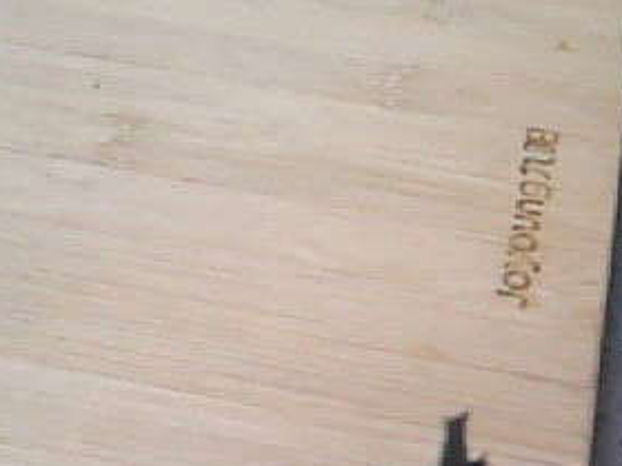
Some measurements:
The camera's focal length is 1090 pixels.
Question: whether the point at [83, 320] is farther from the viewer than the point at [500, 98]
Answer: No

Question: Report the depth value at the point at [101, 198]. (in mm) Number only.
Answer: 308

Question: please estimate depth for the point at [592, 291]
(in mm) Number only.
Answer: 282

